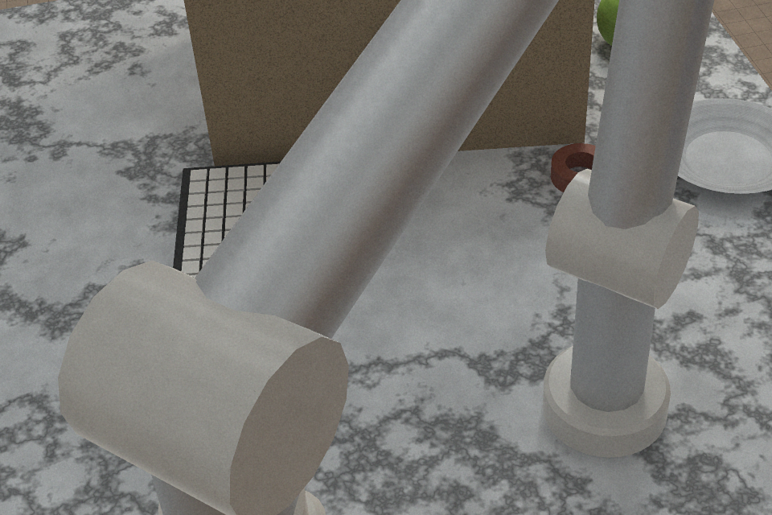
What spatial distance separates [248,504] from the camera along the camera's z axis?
480 millimetres

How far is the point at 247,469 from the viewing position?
46.9cm

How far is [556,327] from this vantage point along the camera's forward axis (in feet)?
3.712

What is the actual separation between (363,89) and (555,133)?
0.789m

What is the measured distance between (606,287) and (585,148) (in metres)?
0.384

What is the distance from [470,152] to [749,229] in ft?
0.945

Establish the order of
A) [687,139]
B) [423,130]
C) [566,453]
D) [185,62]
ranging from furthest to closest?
[185,62] → [687,139] → [566,453] → [423,130]

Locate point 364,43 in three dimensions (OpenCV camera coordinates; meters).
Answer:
(-0.020, -0.204, 1.220)

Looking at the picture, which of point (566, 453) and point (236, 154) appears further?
point (236, 154)

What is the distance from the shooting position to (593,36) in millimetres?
1450

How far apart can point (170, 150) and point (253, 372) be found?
909 mm

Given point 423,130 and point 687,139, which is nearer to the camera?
point 423,130

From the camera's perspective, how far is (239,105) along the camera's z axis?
1.264 meters

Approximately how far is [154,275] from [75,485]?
0.579m

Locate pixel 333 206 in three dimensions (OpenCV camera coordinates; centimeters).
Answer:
(-2.1, -2.0, 51.2)

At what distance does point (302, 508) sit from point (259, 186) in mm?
741

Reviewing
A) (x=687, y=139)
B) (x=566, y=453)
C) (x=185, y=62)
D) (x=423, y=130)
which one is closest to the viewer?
(x=423, y=130)

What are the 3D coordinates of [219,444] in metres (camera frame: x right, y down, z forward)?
(-0.059, 0.067, 0.459)

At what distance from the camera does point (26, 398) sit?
1.102 metres

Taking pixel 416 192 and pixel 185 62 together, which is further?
pixel 185 62

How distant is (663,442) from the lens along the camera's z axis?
103.4 centimetres

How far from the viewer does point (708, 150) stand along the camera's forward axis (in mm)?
1289

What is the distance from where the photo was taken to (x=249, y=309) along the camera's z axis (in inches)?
19.33
